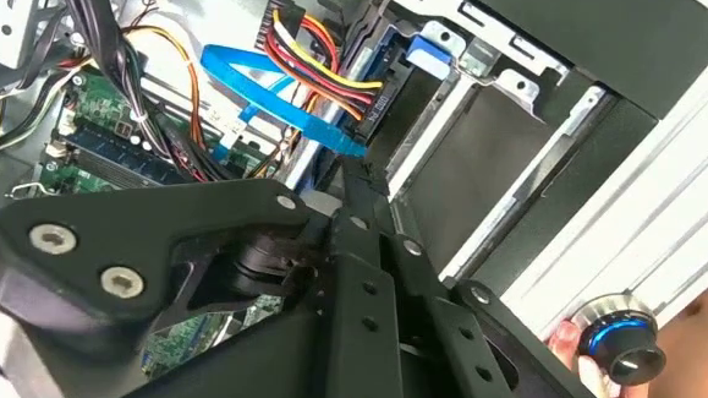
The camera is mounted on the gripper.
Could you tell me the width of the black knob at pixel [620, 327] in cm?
6.7

